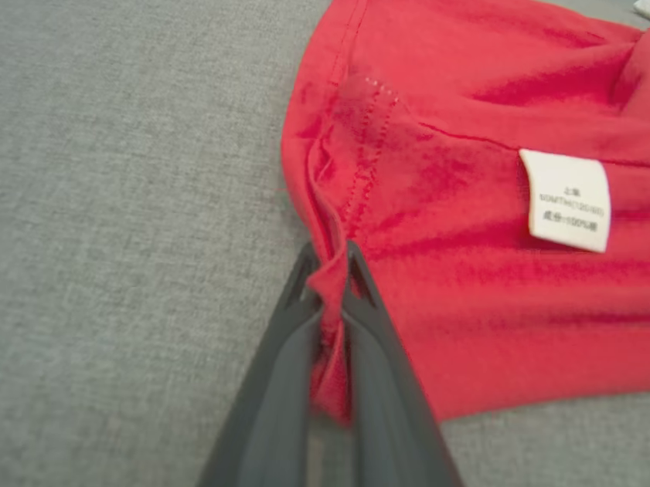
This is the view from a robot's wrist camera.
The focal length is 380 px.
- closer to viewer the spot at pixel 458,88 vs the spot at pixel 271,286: spot at pixel 271,286
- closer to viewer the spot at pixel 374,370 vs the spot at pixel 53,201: spot at pixel 374,370
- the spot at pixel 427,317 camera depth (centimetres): 9.7
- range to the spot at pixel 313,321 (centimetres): 7.8
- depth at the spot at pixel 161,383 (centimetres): 8.6
